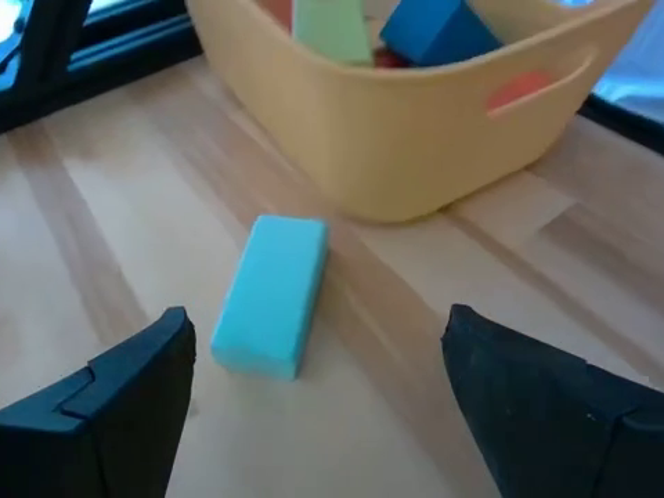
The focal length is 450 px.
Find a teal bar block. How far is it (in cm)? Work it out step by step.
Location: (271, 293)
Opposite edges: (251, 373), (288, 216)
Size in the image = √((288 - 251)² + (373 - 216)²) = 161 px
Real size ≈ 6.0 cm
Depth = focal length × real size / size in the image = 450 × 6.0 / 161 = 16.8 cm
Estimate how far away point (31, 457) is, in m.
0.047
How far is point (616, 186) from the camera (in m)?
0.195
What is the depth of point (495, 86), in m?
0.141
